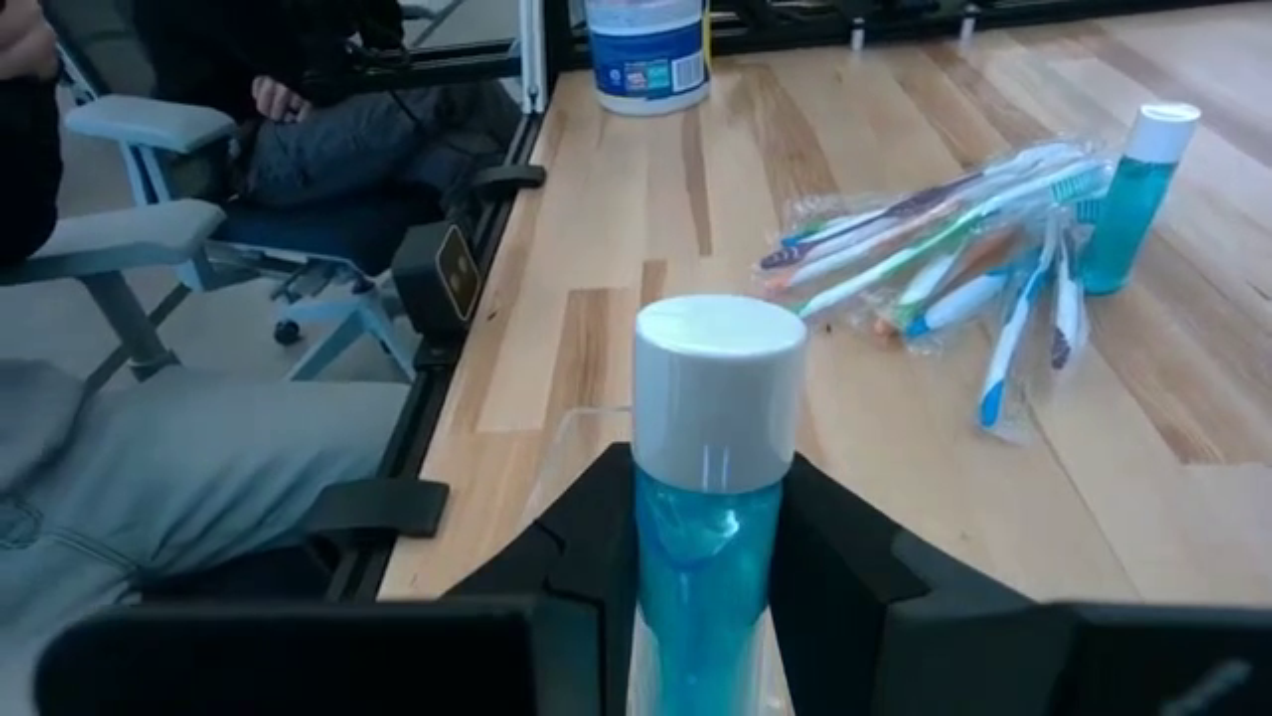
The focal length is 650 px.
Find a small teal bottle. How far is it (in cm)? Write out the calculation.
Location: (1163, 130)
Edge pixels: (1112, 187), (1157, 207)
Apparent size = sqrt((1157 - 1112)^2 + (207 - 187)^2) = 49 px
Physical size: about 2.3 cm
Depth = focal length * physical size / apparent size = 650 * 2.3 / 49 = 30.5 cm
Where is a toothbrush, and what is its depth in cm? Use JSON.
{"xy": [1018, 319], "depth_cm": 30.8}
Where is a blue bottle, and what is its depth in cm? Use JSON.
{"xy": [718, 358], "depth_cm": 7.8}
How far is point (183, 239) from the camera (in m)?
0.634
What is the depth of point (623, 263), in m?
0.407
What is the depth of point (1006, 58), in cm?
59.2
